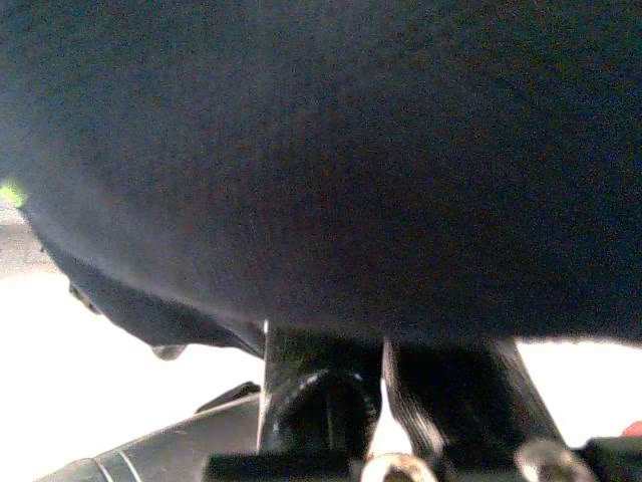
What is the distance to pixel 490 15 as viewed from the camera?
0.178 ft

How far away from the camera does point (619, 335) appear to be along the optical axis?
6.9cm

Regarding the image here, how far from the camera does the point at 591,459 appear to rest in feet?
0.20

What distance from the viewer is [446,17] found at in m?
0.06

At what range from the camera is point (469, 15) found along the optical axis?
55 mm

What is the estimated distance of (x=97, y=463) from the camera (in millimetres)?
256

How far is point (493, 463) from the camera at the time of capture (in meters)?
0.06
